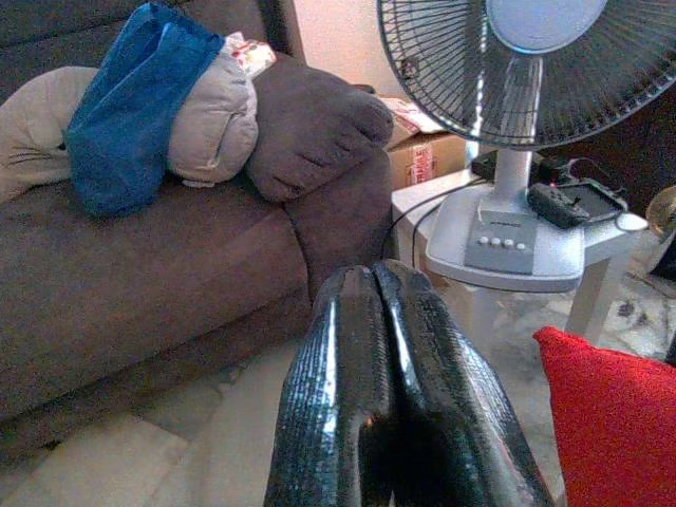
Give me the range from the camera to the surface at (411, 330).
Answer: 6.7 centimeters
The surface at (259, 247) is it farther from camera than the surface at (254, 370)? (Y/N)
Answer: N
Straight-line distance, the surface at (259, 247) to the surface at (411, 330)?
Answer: 70.6 centimeters
